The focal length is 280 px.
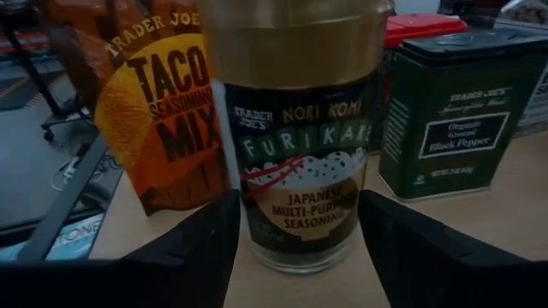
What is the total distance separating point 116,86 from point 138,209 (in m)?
0.078

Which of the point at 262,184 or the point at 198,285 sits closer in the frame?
the point at 198,285

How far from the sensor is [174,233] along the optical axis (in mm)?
70

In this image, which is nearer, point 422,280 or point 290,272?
point 422,280

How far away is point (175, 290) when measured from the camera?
0.172 ft

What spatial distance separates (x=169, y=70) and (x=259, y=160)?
0.072 m

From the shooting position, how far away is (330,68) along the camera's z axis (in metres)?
0.072

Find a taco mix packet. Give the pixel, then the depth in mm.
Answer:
[167, 111], 135 mm

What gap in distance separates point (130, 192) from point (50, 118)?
3308 millimetres

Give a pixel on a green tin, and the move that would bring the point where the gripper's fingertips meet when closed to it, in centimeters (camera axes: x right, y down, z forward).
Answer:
(454, 121), offset (7.4, -3.6, 2.1)

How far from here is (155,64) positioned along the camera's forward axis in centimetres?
12.5

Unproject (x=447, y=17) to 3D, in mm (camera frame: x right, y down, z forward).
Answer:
(103, -84, 165)

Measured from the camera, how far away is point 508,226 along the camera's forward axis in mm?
135

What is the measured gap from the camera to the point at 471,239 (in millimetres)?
68

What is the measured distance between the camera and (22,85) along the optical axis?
3.094m

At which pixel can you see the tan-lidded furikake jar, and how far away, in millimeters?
(300, 162), 87 millimeters

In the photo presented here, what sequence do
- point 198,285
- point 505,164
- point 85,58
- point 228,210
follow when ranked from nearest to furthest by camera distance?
point 198,285 < point 228,210 < point 85,58 < point 505,164

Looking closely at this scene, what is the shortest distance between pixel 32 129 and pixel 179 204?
130.80 inches

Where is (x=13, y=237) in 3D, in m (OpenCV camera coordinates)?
(-0.337, 0.103, 0.353)

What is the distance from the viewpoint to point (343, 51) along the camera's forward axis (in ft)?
0.234
